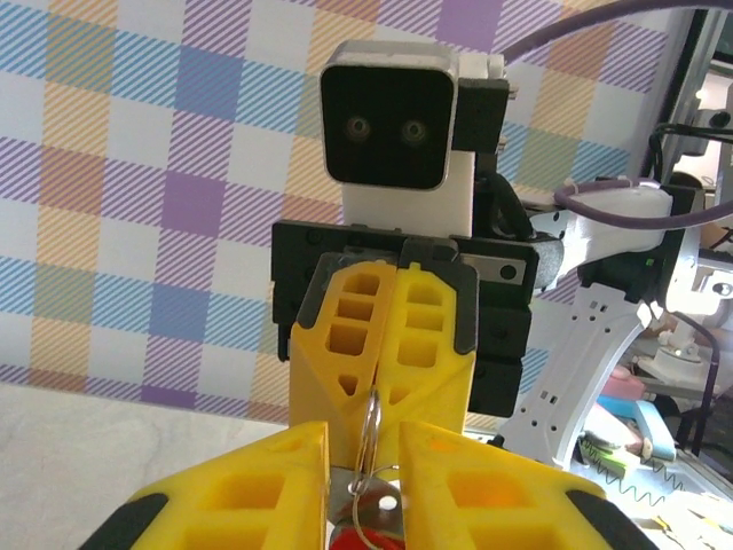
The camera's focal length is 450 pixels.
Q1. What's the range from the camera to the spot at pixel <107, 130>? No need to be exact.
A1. 26 inches

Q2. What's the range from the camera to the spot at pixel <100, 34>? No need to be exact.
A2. 24 inches

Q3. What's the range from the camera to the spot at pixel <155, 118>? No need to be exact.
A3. 26 inches

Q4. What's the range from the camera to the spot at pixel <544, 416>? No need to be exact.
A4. 17 inches

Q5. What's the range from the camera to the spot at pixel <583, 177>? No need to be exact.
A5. 29 inches

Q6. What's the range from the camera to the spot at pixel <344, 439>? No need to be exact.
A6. 4 inches

